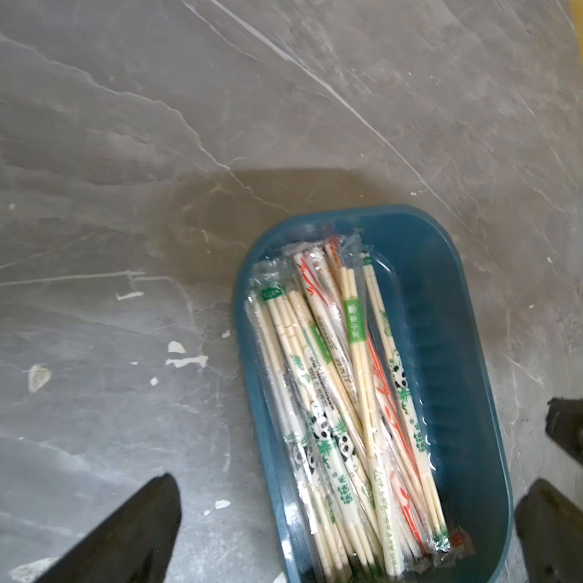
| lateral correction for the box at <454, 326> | Right: 8.4 cm. |
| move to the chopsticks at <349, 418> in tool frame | Right: 0.5 cm; down: 9.1 cm; forward: 12.0 cm. |
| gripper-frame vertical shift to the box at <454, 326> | Down: 5.2 cm. |
